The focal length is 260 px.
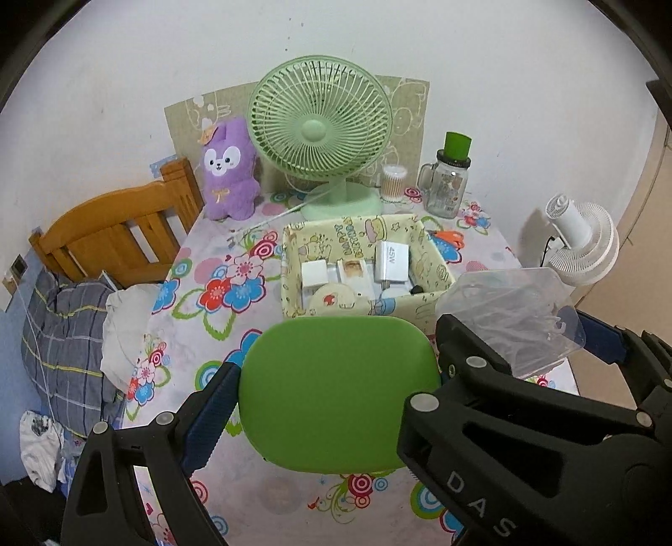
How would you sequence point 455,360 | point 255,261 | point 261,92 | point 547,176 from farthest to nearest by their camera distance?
point 547,176, point 255,261, point 261,92, point 455,360

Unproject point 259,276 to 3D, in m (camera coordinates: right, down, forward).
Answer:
(-0.134, -0.029, 0.420)

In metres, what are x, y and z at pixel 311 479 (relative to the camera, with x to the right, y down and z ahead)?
(-0.030, 0.206, 0.232)

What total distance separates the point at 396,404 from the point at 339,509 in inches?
8.64

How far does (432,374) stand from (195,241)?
1.779 ft

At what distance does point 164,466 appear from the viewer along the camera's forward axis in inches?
1.81

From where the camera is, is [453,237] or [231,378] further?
[453,237]

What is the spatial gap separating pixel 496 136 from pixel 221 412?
748 mm

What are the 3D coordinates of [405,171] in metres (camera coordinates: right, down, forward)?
(0.147, -0.270, 0.510)

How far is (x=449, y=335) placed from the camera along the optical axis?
0.342 ft

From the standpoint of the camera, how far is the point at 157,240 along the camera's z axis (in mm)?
629

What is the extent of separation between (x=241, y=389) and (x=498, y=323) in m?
0.126

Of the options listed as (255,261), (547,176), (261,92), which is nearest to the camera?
(261,92)

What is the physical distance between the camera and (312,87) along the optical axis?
9.93 inches

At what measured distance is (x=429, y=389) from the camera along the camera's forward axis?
101mm

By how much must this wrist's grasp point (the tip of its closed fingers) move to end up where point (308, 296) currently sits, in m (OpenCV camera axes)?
(-0.044, -0.031, 0.245)

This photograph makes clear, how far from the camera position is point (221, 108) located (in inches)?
16.26

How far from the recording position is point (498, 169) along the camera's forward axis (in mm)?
556

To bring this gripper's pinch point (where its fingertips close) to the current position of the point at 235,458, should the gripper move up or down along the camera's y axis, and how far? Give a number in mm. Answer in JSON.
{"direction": "down", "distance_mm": 160}

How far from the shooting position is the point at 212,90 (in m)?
0.372

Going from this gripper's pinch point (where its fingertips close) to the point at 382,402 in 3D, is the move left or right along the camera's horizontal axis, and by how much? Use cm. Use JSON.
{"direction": "right", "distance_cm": 1.8}

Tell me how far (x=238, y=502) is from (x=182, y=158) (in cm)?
66.8

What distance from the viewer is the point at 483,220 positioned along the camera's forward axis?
521mm

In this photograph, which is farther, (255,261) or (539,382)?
(255,261)

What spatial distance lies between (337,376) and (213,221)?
0.555 metres

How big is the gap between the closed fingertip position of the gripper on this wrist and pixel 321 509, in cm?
21.6

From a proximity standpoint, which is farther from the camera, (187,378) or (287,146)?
(287,146)
